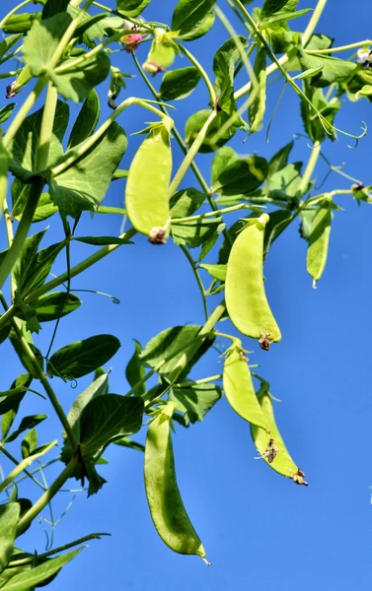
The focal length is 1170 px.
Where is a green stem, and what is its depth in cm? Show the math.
Position in the image: (100, 133)
Edges: (50, 171), (144, 100)
Size in pixels = √((144 - 50)² + (171 - 100)²) = 118 px
True size ≈ 5.2 cm
Depth = focal length · true size / size in pixels = 1170 · 5.2 / 118 = 51.6 cm
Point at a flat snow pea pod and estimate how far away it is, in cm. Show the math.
Position in the image: (167, 489)
Edges: (153, 420), (183, 554)
Size in pixels = √((183 - 153)² + (554 - 420)²) = 137 px
True size ≈ 6.7 cm
Depth = focal length · true size / size in pixels = 1170 · 6.7 / 137 = 57.2 cm
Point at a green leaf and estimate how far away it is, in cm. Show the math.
Position in the image: (90, 174)
Edges: (60, 211), (123, 130)
Size in pixels = √((123 - 60)² + (211 - 130)²) = 103 px
True size ≈ 4.8 cm
Depth = focal length · true size / size in pixels = 1170 · 4.8 / 103 = 54.5 cm
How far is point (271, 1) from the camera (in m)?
0.602
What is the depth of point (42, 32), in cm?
48.1
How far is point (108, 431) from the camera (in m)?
0.575
